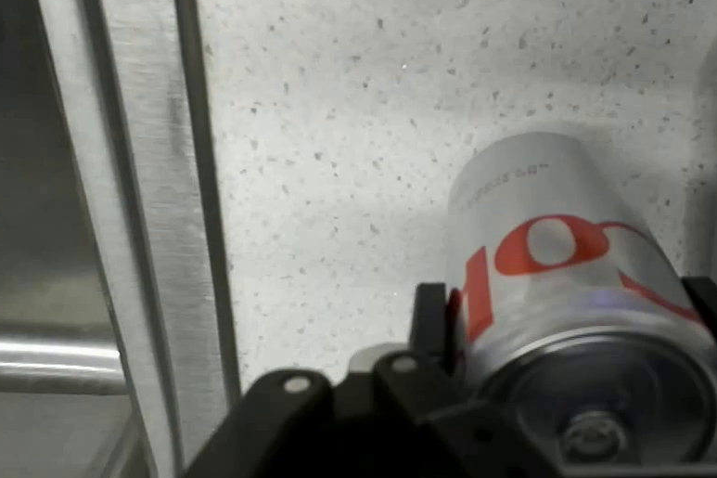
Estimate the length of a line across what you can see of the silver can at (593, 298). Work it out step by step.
True size: about 4.9 cm
Edge pixels: (455, 311), (685, 291)
Apparent size = sqrt((685 - 455)^2 + (311 - 291)^2) = 231 px
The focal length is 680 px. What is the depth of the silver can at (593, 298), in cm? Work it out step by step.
Distance from the camera = focal length * true size / apparent size = 680 * 4.9 / 231 = 14.4 cm
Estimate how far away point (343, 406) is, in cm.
11.9
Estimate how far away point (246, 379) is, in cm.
31.2
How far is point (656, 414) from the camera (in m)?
0.136
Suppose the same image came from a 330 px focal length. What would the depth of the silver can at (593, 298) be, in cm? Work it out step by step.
Distance from the camera = focal length * true size / apparent size = 330 * 4.9 / 231 = 7.0 cm
